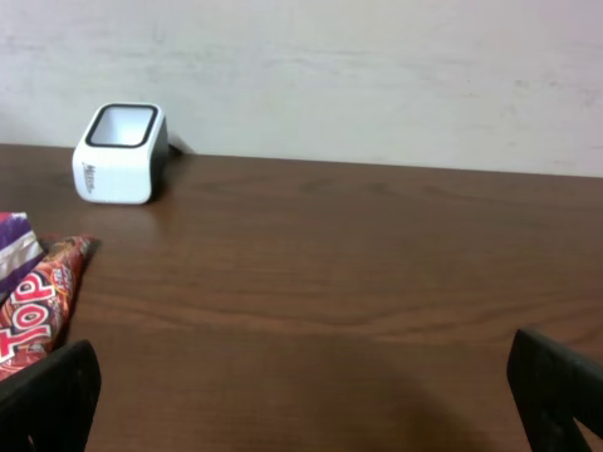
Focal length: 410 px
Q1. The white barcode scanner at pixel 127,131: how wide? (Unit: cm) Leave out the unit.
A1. 8.8

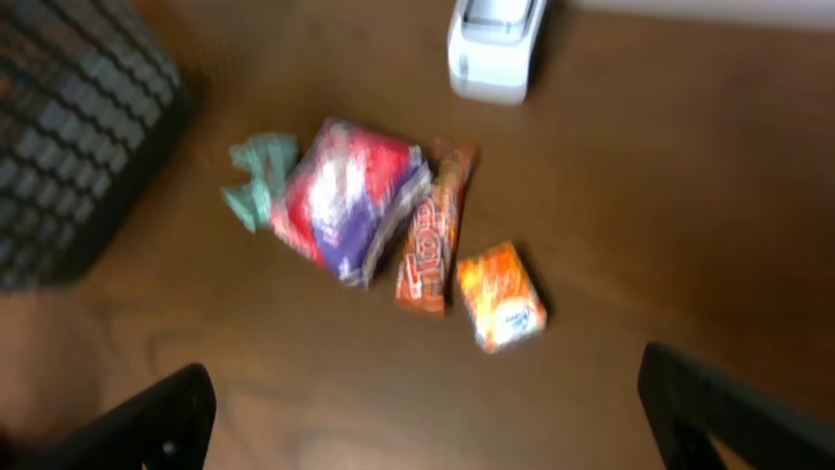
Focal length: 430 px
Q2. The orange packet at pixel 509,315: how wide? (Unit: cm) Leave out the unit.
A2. 5.6

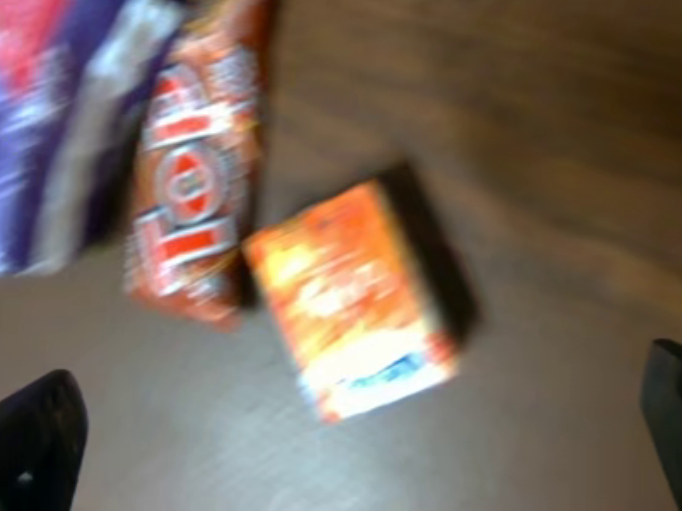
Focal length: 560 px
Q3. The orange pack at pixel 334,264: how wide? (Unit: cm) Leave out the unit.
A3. 5.2

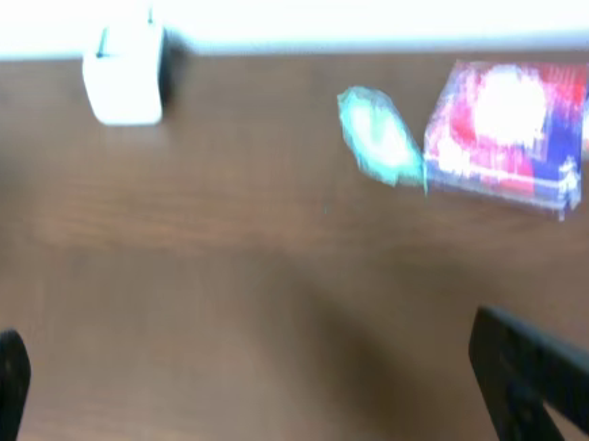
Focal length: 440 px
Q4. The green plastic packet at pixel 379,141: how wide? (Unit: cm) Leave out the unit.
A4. 5.6

